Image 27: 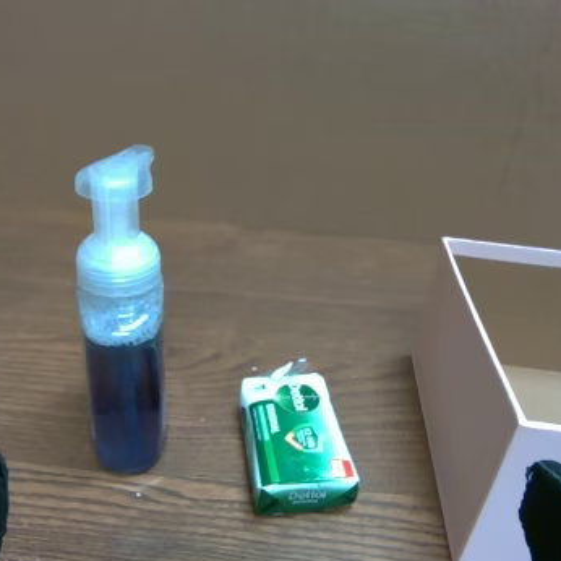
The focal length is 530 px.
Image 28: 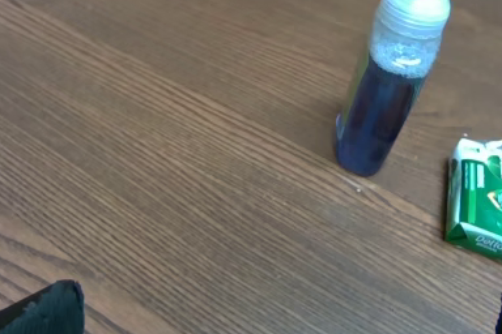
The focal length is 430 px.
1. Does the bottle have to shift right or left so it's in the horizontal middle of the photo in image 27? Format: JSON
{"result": "right"}
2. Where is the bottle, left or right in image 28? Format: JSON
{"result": "right"}
